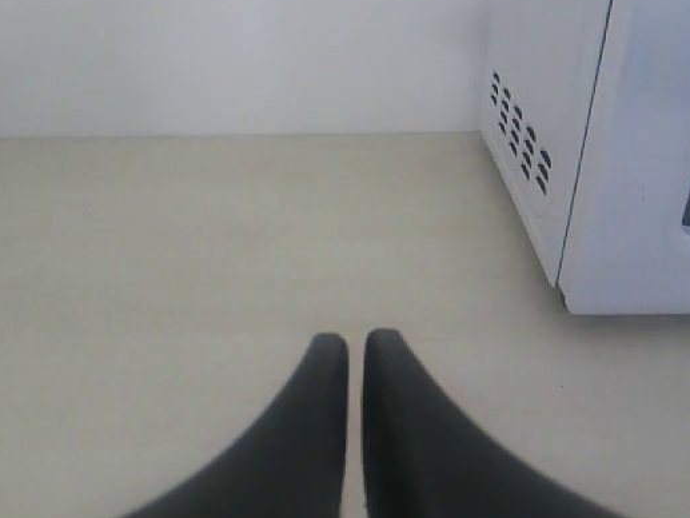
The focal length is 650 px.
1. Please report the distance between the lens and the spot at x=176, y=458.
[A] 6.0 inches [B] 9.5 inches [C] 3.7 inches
B
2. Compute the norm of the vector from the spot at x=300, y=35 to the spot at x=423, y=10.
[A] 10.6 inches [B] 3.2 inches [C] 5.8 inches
B
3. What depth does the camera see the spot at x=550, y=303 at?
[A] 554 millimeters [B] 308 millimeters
B
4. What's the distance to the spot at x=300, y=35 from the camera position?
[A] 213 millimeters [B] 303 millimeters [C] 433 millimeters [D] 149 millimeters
C
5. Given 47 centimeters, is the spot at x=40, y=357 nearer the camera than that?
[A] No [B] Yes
B
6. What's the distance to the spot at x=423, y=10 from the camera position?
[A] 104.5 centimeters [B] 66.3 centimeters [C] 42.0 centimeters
C
